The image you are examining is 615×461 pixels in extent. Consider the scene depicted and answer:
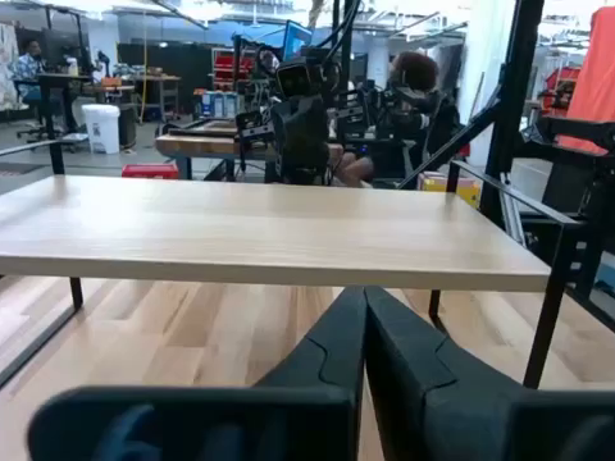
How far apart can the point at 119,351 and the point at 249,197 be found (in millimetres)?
195

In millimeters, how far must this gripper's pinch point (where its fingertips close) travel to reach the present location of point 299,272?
138

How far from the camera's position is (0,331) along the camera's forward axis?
1.397 feet

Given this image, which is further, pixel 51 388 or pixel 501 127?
pixel 501 127

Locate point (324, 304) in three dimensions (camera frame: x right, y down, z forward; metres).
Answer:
(0.022, 0.089, 0.499)

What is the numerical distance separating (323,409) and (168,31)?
15.363 ft

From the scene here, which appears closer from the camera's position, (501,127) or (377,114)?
(501,127)

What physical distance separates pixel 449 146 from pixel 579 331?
0.40 metres

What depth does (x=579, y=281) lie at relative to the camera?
0.82m

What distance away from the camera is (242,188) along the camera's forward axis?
1.316ft

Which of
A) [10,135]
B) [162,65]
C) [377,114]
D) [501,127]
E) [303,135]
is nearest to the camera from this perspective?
[303,135]

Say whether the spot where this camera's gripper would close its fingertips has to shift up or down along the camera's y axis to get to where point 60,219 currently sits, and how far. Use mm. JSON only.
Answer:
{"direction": "up", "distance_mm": 28}

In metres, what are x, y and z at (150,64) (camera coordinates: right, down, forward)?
(-1.558, -1.654, 4.219)

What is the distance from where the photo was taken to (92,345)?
41.1 cm

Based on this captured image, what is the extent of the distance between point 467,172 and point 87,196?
1.112ft

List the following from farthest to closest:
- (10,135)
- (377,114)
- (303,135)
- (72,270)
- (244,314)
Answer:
(10,135) > (377,114) > (303,135) > (244,314) > (72,270)

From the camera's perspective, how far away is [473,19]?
4.00 m

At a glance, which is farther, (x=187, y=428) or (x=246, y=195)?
(x=246, y=195)

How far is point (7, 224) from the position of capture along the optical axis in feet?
0.94

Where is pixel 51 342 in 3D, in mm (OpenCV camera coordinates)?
(-248, 109, 412)

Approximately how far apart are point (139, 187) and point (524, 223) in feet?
2.33

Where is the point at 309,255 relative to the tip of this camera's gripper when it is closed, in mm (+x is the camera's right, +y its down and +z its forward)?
(-14, -5, 152)

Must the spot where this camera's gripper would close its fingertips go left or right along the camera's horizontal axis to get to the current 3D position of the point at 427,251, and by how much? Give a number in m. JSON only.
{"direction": "right", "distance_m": 0.063}

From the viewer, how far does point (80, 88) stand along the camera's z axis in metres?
4.46

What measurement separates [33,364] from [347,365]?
419 mm

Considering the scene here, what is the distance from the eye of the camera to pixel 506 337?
440mm

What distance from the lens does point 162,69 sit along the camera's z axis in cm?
423.7
